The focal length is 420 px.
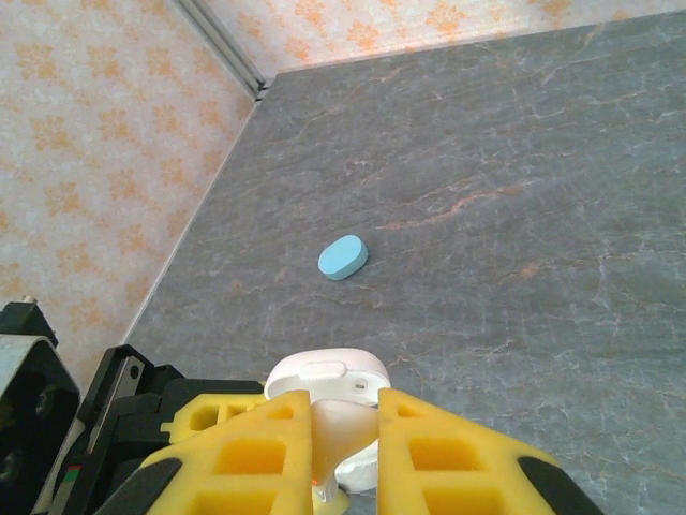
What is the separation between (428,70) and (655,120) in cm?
30.8

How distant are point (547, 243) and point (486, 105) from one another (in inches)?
8.51

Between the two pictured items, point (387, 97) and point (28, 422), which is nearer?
point (28, 422)

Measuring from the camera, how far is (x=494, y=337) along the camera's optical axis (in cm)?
38.9

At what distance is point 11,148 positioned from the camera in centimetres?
57.1

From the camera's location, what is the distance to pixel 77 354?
0.675m

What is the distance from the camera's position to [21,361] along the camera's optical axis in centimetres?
11.0

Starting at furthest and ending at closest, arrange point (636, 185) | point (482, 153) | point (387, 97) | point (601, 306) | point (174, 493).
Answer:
point (387, 97) → point (482, 153) → point (636, 185) → point (601, 306) → point (174, 493)

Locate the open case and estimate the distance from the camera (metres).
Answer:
(328, 379), 0.145 metres

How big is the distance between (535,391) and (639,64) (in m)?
0.374

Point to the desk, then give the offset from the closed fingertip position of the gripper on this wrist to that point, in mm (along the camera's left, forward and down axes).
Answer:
(515, 215), offset (-175, 345, -76)

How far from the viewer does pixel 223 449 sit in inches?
2.71

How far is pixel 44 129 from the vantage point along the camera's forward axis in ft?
1.967

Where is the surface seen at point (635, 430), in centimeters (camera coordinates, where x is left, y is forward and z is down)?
(-21.4, 30.9, 13.1)

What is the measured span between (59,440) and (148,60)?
0.736 m

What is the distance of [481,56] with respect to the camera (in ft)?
1.887

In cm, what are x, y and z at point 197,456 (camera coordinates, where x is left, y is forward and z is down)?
(2.3, 6.4, 3.1)

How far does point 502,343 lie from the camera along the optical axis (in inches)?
15.08

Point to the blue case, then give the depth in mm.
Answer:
(343, 258), 488 mm

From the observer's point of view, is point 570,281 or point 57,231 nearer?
point 570,281
